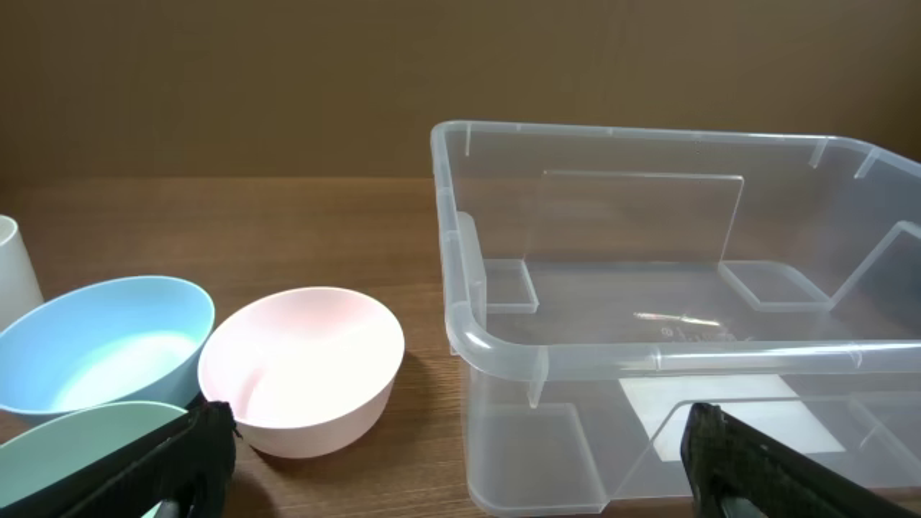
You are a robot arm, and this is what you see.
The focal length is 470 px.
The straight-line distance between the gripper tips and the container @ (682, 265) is 43.0cm.
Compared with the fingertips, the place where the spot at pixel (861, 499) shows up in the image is lower.
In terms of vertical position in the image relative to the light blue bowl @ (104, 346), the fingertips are further down.
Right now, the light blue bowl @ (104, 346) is 34.4cm from the gripper tips.
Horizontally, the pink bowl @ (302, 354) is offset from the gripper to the left.
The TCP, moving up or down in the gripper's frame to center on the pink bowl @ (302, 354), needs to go 13.4cm down.
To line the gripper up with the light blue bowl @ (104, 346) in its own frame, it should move 25.3cm left and 12.7cm down.
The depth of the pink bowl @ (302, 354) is 33.1cm.
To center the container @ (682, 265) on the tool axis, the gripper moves 22.0cm right and 13.6cm down.
